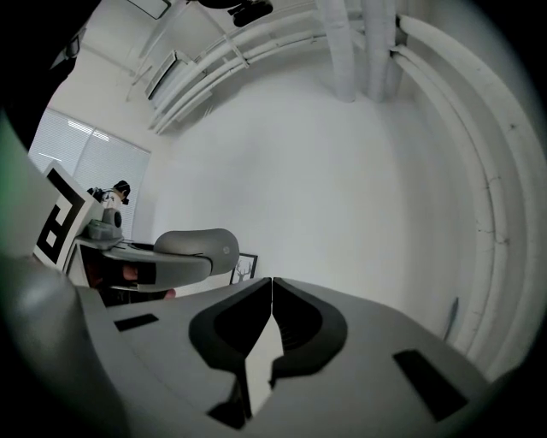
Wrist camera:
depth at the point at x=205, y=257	13.3 centimeters.
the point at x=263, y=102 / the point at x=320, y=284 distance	141.5 centimeters.
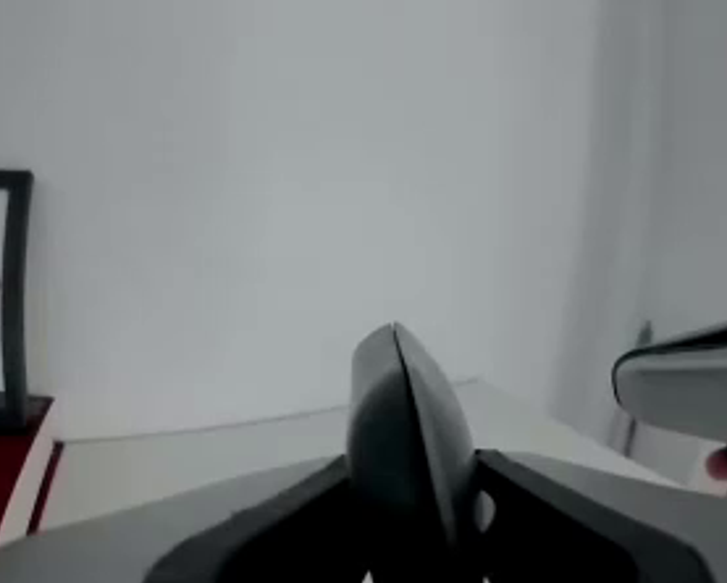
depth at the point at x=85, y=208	30.2 centimeters.
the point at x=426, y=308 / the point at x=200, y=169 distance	30.5 centimeters.
